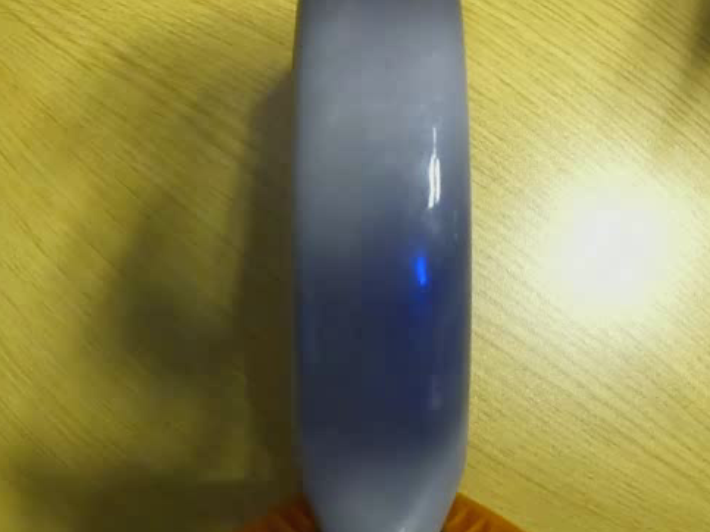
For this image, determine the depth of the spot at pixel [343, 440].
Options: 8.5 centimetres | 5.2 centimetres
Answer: 8.5 centimetres
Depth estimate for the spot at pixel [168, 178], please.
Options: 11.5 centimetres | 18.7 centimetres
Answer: 11.5 centimetres
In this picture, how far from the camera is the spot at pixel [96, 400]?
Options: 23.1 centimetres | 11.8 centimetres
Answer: 11.8 centimetres
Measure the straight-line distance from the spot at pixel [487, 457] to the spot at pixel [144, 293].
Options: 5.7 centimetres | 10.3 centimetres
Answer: 10.3 centimetres
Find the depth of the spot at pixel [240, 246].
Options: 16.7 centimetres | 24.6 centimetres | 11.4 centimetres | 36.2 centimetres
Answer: 11.4 centimetres
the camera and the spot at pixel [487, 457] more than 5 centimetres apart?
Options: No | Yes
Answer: Yes
